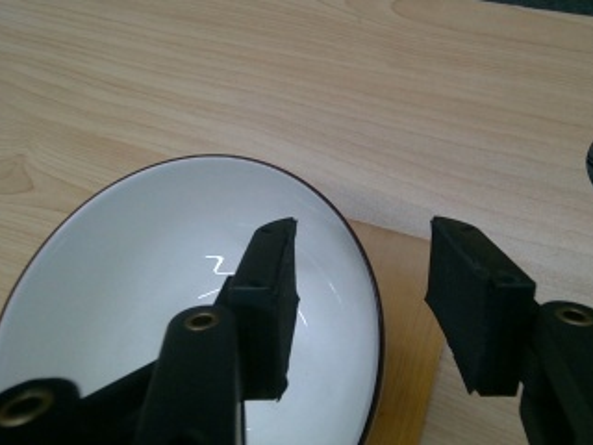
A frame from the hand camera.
Input: Give me the depth of pixel <88, 269>.
Output: 5.6 inches
Input: Is the gap between the camera and pixel <2, 340> smaller than 3 inches?
Output: no
Input: Can you tell how far pixel <445, 167> is from the camera?
Output: 7.3 inches
Input: Distance from camera to pixel <251, 139>: does it exceed 17 inches?
Output: no
Input: Give the depth of pixel <488, 427> relative to the camera.
Output: 5.8 inches
Input: So which is further, pixel <467, 414> or pixel <440, 69>?
Output: pixel <440, 69>
